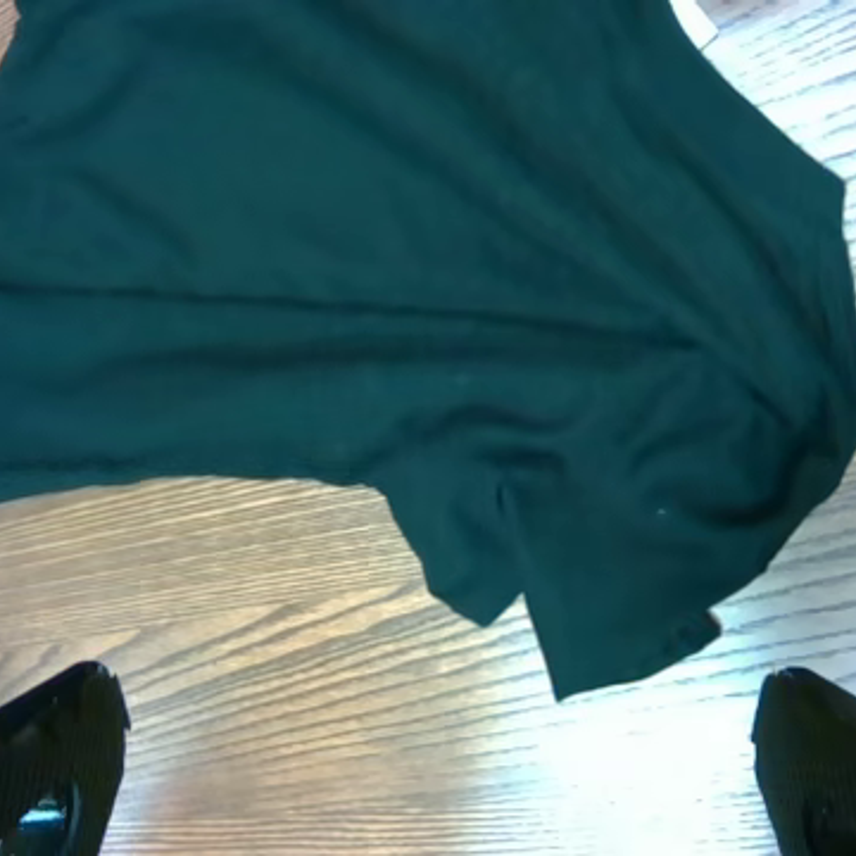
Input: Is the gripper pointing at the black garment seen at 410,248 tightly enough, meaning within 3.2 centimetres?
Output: Yes
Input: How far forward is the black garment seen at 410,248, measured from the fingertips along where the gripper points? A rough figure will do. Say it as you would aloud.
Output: Twenty-eight centimetres
